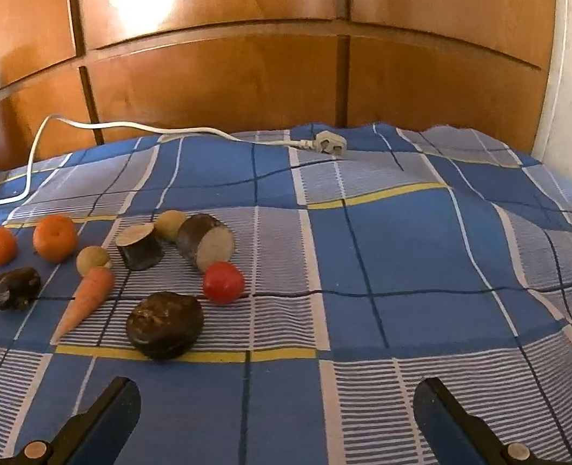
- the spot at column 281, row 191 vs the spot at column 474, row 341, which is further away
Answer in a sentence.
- The more distant is the spot at column 281, row 191.
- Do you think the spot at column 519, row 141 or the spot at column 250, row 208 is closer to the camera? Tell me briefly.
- Going with the spot at column 250, row 208.
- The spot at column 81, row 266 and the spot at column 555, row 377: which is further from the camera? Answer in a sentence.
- The spot at column 81, row 266 is further away.
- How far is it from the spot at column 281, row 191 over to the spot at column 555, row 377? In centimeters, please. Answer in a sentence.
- The distance is about 27 cm.
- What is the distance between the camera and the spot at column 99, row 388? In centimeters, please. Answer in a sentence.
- The camera is 15 cm from the spot at column 99, row 388.
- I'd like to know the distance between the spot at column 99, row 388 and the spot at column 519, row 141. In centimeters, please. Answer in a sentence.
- It comes to 70 cm.
